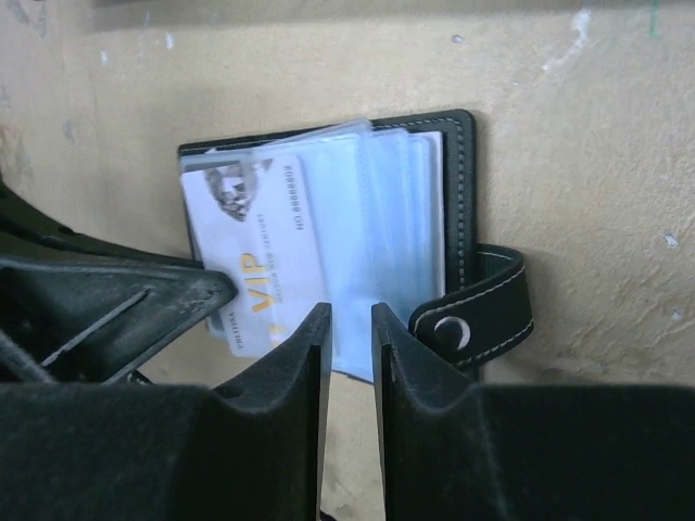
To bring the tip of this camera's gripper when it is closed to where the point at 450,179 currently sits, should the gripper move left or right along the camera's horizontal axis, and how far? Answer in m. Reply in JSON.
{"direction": "right", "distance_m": 0.030}

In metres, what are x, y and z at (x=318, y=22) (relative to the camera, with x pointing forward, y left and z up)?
(0.152, 0.013, 0.088)

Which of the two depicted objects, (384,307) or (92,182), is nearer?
(384,307)

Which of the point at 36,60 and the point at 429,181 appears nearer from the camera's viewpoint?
the point at 429,181

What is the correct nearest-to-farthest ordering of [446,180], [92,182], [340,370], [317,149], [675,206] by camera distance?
[675,206], [446,180], [317,149], [340,370], [92,182]

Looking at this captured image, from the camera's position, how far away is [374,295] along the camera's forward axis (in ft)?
0.508

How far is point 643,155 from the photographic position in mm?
104

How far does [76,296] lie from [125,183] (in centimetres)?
12.2

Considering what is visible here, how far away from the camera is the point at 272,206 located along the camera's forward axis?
16.9 centimetres

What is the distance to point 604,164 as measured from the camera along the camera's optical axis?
11.0 cm

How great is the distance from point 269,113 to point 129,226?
159 mm

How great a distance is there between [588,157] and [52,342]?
0.206 m

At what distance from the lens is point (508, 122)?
121mm

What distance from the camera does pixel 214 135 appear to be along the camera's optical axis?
8.03 inches

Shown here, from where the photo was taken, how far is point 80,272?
0.171 metres

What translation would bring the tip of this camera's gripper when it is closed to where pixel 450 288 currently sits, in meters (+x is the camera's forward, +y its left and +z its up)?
(-0.012, -0.032, 0.009)

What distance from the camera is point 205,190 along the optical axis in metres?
0.184

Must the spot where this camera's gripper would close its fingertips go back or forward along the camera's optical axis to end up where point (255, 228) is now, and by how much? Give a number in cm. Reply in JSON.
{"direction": "forward", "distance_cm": 2.5}

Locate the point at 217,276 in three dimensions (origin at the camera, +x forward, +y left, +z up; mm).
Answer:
(181, 58, -4)

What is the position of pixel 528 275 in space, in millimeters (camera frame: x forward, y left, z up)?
(129, -53, -3)

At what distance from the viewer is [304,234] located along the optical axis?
166 millimetres

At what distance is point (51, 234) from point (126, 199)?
0.099 meters

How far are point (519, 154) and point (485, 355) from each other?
0.190 feet

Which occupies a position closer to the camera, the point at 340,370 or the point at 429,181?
the point at 429,181

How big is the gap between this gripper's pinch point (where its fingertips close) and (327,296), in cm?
2.3

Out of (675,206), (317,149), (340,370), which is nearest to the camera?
(675,206)

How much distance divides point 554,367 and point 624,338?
22 millimetres
